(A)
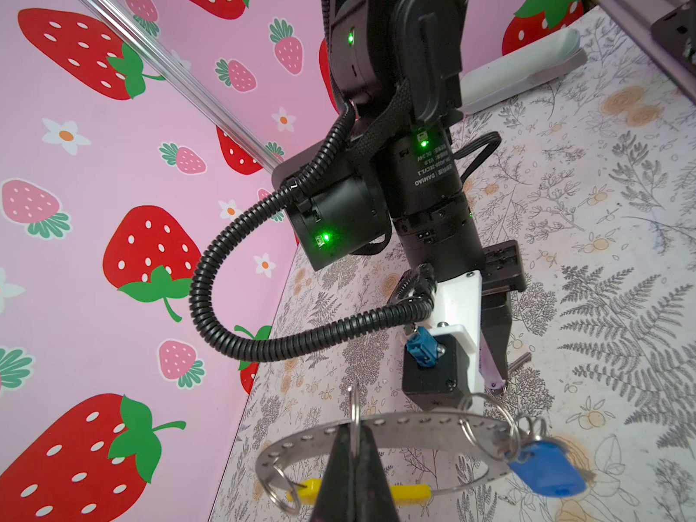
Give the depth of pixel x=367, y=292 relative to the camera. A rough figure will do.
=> Around 50 cm
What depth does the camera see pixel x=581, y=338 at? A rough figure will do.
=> Around 25 cm
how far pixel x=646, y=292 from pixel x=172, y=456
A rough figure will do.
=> Around 68 cm
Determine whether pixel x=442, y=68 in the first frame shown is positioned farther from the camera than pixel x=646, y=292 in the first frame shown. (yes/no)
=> No
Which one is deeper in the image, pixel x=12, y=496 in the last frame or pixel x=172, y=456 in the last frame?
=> Pixel x=172, y=456 in the last frame
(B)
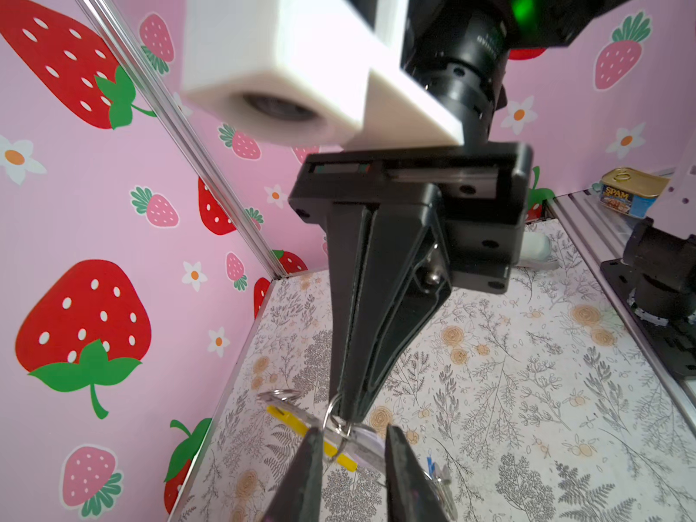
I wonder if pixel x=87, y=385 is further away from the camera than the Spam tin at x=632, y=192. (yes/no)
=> No
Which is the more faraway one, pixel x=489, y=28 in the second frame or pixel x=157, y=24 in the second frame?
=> Pixel x=157, y=24 in the second frame
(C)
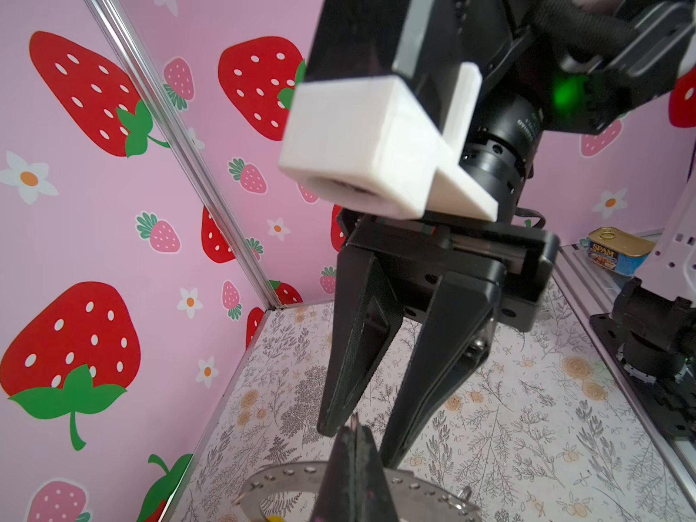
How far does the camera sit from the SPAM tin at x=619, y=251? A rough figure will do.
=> Around 55 cm
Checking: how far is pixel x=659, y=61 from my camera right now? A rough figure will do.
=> Around 14 cm
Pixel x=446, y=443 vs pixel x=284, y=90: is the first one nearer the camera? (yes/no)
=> Yes
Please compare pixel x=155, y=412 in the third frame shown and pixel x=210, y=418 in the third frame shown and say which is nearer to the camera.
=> Pixel x=155, y=412 in the third frame shown
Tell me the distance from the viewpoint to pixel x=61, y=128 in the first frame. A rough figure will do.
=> Around 55 cm
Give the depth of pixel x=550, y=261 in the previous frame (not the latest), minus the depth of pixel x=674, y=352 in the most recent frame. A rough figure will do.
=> 18 cm
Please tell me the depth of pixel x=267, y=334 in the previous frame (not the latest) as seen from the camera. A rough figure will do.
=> Around 71 cm
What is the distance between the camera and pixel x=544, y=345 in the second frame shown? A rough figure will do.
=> Around 44 cm
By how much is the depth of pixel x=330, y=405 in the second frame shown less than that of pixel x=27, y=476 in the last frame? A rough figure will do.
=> 25 cm
